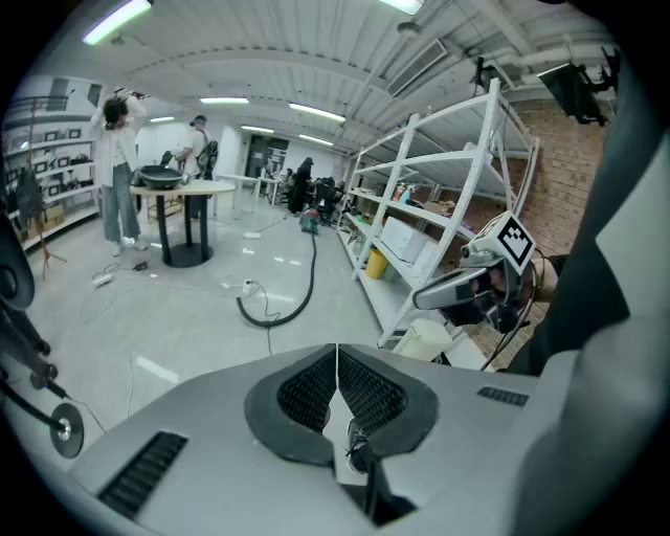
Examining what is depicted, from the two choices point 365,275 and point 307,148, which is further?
point 307,148

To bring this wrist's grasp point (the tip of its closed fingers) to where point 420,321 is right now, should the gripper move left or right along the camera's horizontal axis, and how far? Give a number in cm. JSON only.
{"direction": "right", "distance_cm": 51.5}

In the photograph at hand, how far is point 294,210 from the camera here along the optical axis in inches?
160.39

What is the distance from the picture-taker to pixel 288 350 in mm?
961

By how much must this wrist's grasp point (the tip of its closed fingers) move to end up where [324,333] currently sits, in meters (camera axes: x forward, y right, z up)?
(1.074, -0.109, -0.465)

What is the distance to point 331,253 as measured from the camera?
2564mm

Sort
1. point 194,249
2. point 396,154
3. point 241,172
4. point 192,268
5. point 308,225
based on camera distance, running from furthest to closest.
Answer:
point 241,172, point 308,225, point 396,154, point 194,249, point 192,268

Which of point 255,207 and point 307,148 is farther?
point 307,148

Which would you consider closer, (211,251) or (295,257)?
(211,251)

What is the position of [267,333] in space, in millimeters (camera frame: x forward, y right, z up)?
(1014, -488, -465)

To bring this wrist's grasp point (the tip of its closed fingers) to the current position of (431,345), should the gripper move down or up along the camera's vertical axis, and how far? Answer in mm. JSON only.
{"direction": "down", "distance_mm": 398}

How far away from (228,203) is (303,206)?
188.7cm

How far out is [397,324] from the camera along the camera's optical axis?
0.977 meters

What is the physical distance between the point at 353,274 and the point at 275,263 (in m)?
0.990

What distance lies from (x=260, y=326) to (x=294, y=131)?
6808 millimetres

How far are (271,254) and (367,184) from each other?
284.6cm

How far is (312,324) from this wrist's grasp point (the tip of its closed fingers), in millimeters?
1205

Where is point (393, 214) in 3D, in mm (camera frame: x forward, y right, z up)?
(2906, 1096, 1043)

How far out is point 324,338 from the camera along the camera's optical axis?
1.139 m

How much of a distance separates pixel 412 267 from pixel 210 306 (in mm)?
1625

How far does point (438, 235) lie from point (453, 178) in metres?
0.740

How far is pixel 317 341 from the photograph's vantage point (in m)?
1.096

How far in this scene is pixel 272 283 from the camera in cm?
148.0

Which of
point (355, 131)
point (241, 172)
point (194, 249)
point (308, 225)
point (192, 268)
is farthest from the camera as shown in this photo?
point (241, 172)

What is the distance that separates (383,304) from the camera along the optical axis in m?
1.458

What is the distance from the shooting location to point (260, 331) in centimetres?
100.4

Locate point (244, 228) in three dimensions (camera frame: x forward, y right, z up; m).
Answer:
(2.310, -1.492, 0.627)
